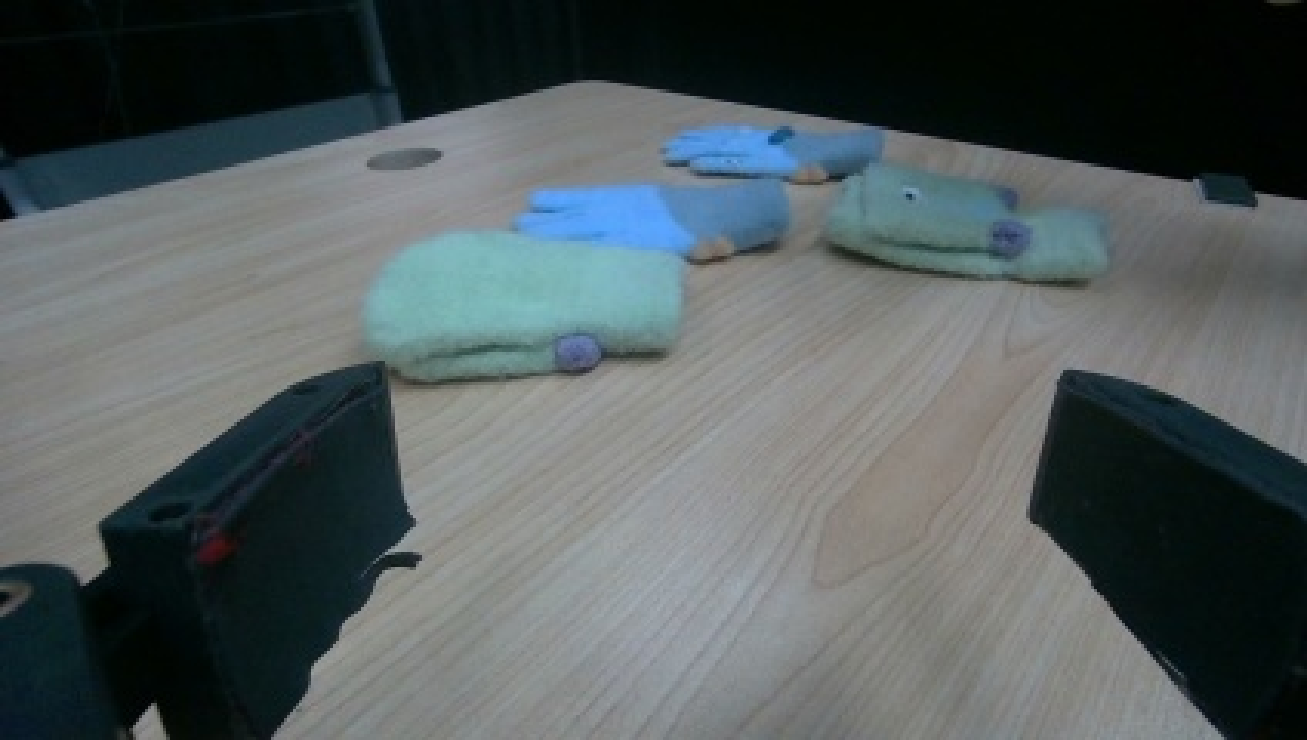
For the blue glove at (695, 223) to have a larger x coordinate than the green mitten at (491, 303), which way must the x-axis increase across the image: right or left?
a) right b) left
a
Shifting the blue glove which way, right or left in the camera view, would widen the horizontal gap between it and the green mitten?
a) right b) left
a
